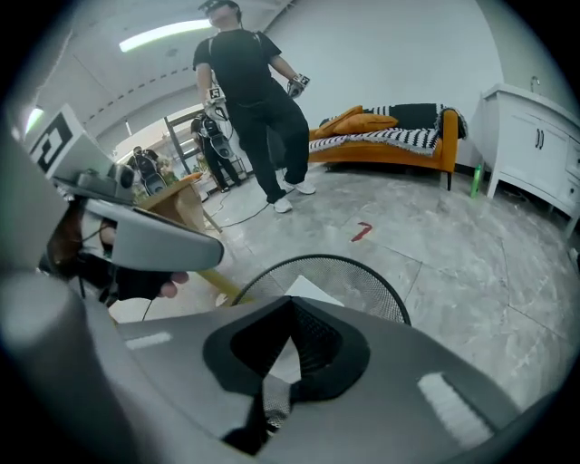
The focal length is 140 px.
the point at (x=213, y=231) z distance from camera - 106.9 cm.
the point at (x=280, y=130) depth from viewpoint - 74.6 cm.
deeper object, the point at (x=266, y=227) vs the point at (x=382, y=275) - The point at (x=266, y=227).
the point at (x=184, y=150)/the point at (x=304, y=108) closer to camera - The point at (x=304, y=108).
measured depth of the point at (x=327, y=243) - 59.8 cm.
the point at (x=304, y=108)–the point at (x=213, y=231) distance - 216.1 cm.
